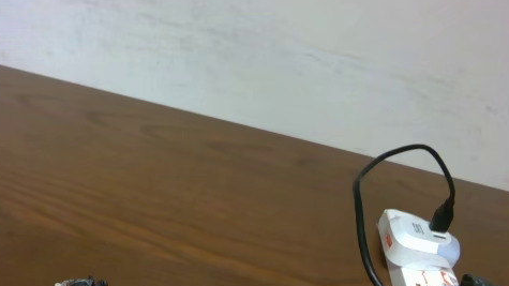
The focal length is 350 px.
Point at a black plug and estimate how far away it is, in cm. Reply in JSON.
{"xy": [443, 216], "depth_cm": 33.3}
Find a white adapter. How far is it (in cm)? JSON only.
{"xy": [421, 250], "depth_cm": 32.5}
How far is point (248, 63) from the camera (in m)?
0.572
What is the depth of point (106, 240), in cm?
31.9
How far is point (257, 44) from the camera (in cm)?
55.5
